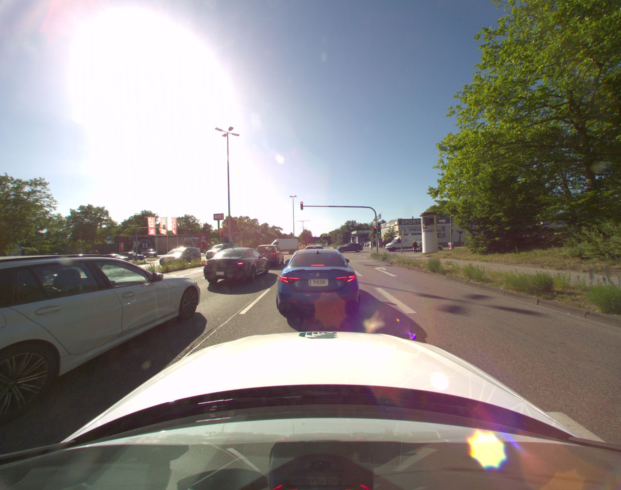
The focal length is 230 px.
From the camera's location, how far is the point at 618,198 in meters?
8.71

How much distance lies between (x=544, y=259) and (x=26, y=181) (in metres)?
39.1

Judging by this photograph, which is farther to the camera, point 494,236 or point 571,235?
point 494,236

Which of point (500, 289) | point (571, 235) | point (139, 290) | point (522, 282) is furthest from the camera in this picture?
point (571, 235)

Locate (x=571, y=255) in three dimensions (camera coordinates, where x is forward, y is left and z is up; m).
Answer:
(10.09, -11.16, -0.52)

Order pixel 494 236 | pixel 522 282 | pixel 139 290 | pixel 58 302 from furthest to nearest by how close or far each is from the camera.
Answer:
pixel 494 236
pixel 522 282
pixel 139 290
pixel 58 302

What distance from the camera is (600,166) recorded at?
34.5 ft

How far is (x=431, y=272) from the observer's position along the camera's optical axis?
36.8ft

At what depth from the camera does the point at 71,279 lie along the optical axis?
3.89m

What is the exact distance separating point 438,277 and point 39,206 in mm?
32778

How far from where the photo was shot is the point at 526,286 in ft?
20.3

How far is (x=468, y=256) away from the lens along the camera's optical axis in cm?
1537

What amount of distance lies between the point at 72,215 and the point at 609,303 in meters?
109

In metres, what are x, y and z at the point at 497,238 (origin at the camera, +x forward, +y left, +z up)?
(13.83, -10.90, 0.29)

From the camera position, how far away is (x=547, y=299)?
5565 millimetres

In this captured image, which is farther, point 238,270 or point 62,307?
point 238,270

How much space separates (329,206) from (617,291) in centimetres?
2069

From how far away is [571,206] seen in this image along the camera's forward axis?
9.83 meters

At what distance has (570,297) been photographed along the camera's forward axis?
5451 mm

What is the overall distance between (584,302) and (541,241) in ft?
35.4

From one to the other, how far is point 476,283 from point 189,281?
28.9 feet

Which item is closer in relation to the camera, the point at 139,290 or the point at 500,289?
the point at 139,290

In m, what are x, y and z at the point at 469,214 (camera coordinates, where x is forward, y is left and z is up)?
(15.65, -10.42, 1.98)
